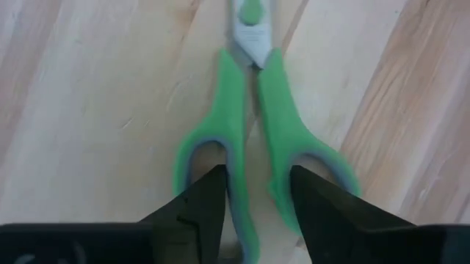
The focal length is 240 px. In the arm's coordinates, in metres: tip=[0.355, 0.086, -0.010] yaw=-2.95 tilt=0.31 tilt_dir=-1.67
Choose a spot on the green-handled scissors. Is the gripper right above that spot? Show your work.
Green-handled scissors: at (283, 120)
Where the gripper would land: (257, 172)
Gap right in the picture ≈ 0.011 m
Gap up in the picture ≈ 0.024 m
Picture right, in the arm's axes = (cos(yaw), sin(yaw)) = (cos(-2.95), sin(-2.95)) = (-0.982, -0.190)
Picture up, in the arm's axes = (-sin(yaw), cos(yaw)) = (0.190, -0.982)
Move = gap right × picture right + gap up × picture up = 0.011 × (-0.982, -0.190) + 0.024 × (0.190, -0.982) = (-0.006, -0.026) m
Goal = tip + move = (0.355, 0.086) + (-0.006, -0.026) = (0.349, 0.060) m
Distance to move = √((-0.006)² + (-0.026)²) = 0.027 m
Lined up (within 0.02 m)? 0.027 ≥ 0.02, so no
